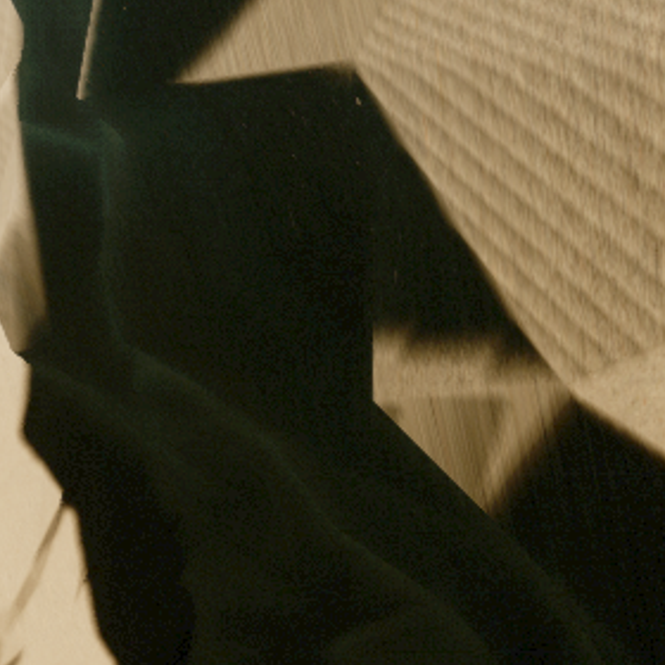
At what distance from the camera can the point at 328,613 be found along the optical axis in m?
6.09

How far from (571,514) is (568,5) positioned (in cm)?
94

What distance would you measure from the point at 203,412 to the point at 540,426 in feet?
13.5

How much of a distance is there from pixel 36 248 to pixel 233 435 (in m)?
2.09

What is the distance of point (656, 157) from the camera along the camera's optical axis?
1124 mm

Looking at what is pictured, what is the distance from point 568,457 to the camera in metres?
1.46

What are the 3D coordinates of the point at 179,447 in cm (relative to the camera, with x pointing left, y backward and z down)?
(138, -698, 99)

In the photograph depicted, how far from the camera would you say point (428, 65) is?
145 cm

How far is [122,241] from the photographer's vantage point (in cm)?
314

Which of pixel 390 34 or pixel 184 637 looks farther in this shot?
pixel 184 637

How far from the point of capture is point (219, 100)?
6.84 feet

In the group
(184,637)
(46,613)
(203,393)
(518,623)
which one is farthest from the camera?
(184,637)

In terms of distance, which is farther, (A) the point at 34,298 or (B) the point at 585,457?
(A) the point at 34,298

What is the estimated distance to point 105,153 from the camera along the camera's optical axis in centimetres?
336

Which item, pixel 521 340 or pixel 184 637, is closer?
pixel 521 340

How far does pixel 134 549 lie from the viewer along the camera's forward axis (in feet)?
35.0

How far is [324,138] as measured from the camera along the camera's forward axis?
6.22 feet

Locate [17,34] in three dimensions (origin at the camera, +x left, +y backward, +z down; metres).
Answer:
(2.40, -5.49, -2.28)

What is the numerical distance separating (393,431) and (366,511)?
107cm

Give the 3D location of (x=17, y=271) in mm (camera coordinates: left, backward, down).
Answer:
(2602, -6207, -526)

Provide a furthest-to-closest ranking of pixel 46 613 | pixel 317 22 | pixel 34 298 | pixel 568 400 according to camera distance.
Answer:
pixel 46 613
pixel 34 298
pixel 317 22
pixel 568 400

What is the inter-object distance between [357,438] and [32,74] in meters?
2.69

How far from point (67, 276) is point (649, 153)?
5.39m
